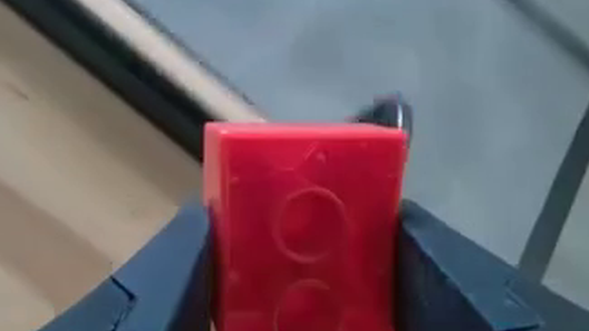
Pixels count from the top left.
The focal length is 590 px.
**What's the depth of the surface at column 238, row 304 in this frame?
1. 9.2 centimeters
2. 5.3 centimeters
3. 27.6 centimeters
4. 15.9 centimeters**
1

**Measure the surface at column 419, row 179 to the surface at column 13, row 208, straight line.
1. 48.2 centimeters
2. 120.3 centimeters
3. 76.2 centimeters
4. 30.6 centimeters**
2

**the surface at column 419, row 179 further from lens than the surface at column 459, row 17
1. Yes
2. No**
2

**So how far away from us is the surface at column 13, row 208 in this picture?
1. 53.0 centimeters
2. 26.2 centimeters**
2

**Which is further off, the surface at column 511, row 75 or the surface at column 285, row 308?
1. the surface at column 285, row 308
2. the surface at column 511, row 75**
2

